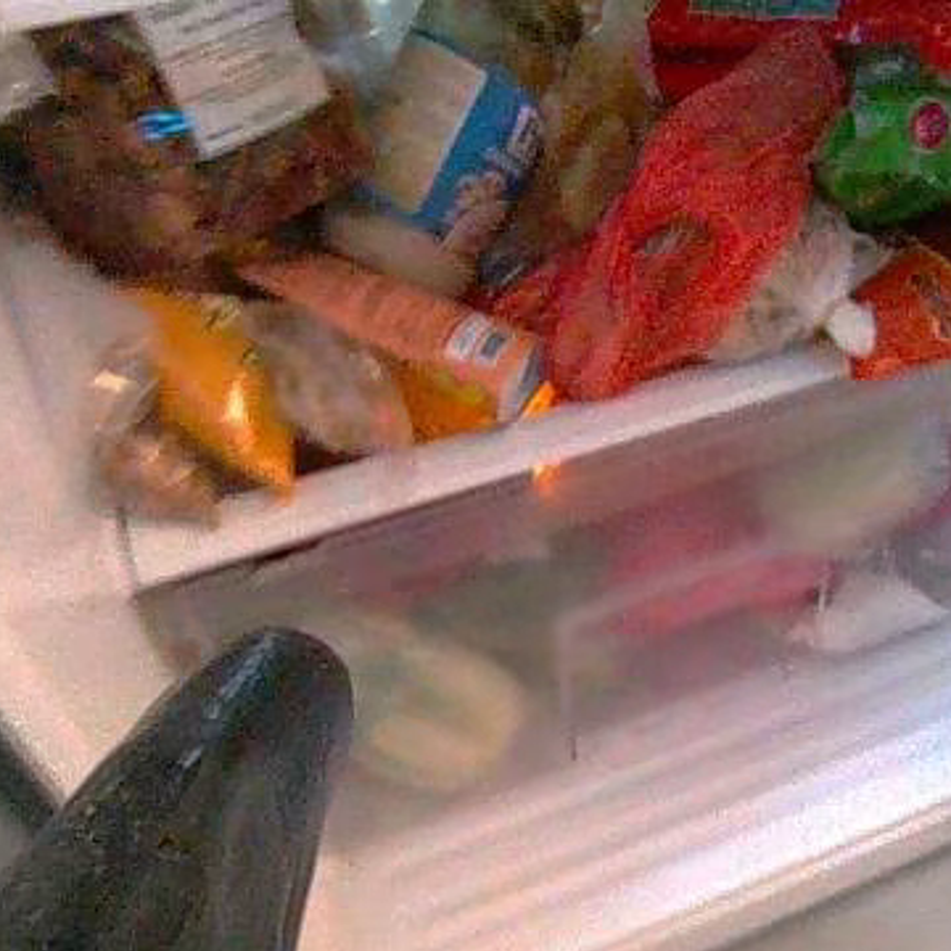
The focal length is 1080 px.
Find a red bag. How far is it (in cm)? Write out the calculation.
Location: (682, 249)
Edges: (557, 389), (831, 57)
Size in pixels = sqrt((831 - 557)^2 + (389 - 57)^2) = 430 px
True size: about 18.9 cm
Depth = focal length * true size / size in pixels = 1080 * 18.9 / 430 = 47.5 cm
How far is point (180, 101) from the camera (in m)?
0.416
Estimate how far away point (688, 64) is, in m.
0.484
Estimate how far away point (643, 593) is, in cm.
62.2
